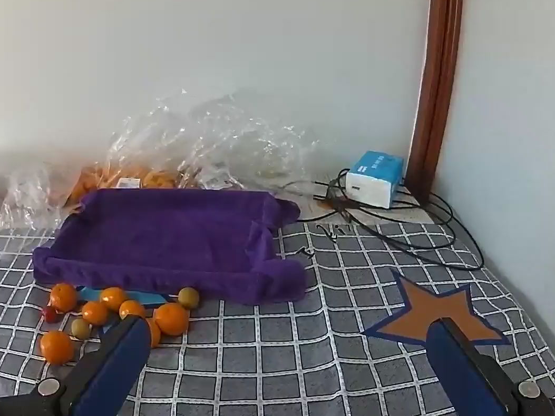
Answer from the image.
### the spot where the purple towel @ <155, 240> is: what camera-relative move (left/right, up/down, forward/back) gets the blue-white box @ <375, 177> there?
A) 366 mm to the left; 113 mm down; 101 mm back
B) 366 mm to the right; 113 mm up; 101 mm back
C) 366 mm to the right; 113 mm down; 101 mm back
D) 366 mm to the left; 113 mm up; 101 mm back
A) 366 mm to the left; 113 mm down; 101 mm back

### Is the blue-white box @ <375, 177> narrow enough for the jaws at an opening of 170 mm?
A) No
B) Yes
B) Yes

